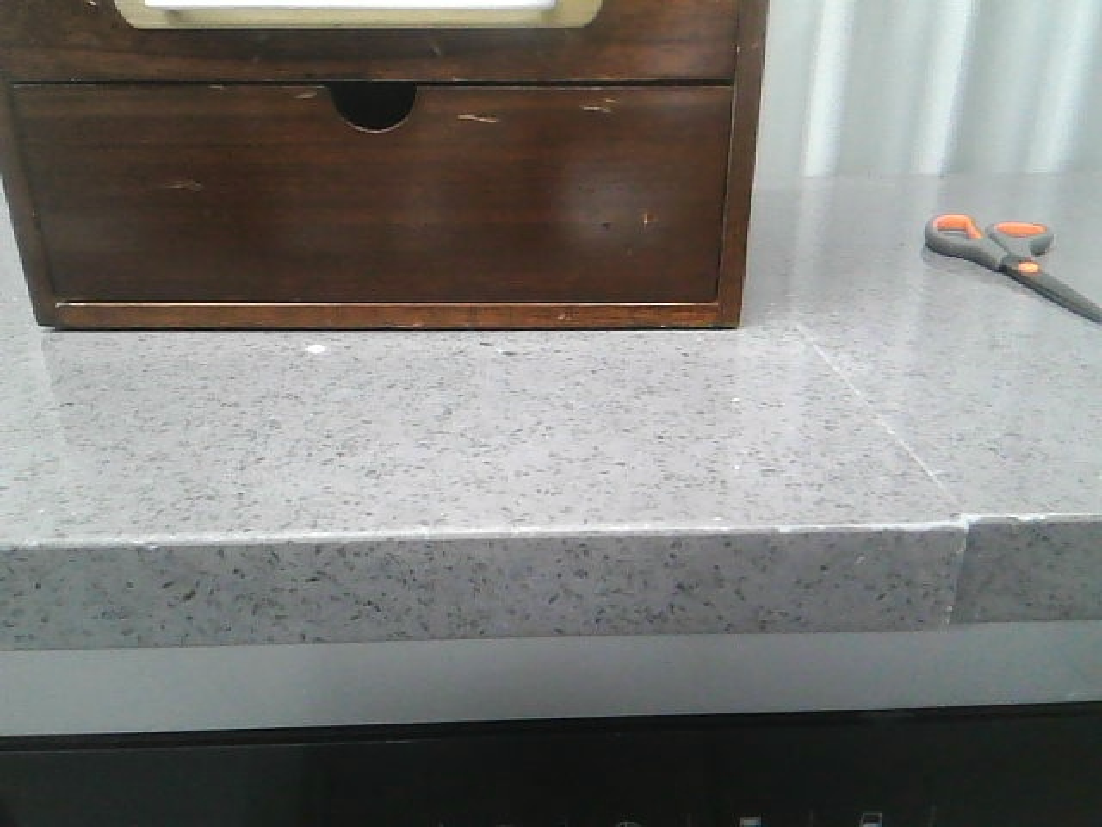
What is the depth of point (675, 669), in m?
0.302
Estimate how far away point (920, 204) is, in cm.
88.2
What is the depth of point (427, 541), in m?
0.257
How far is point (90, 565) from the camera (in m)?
0.255
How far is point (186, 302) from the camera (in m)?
0.417
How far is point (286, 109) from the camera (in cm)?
38.2
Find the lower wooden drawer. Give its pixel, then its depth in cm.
(138, 195), 39.7 cm
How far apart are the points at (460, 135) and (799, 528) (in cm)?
23.6
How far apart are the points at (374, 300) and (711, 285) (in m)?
0.164
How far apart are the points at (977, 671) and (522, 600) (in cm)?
17.2
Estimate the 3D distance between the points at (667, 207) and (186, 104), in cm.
22.3
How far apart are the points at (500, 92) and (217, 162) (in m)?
0.135
